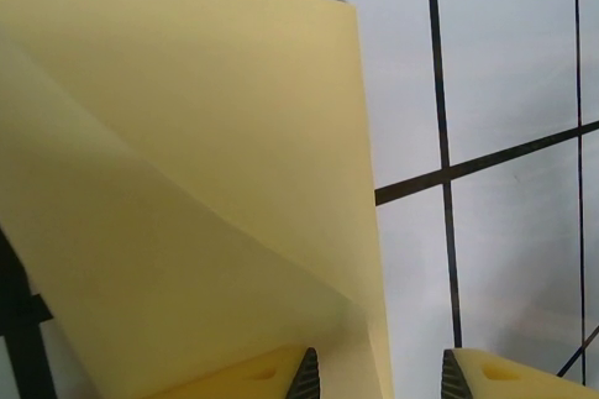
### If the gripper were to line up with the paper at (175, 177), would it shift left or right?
With respect to the fingers, the paper at (175, 177) is located on the left.

